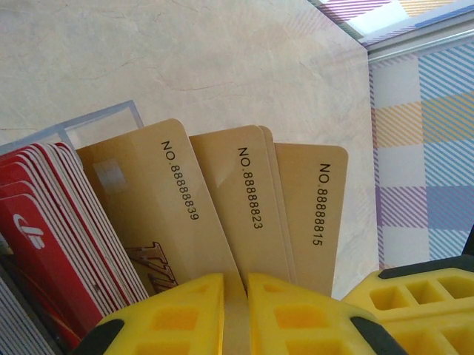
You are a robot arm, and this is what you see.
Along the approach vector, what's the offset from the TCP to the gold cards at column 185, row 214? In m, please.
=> Roughly 0.005 m.
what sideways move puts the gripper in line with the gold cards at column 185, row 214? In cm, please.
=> About 1.5 cm left.
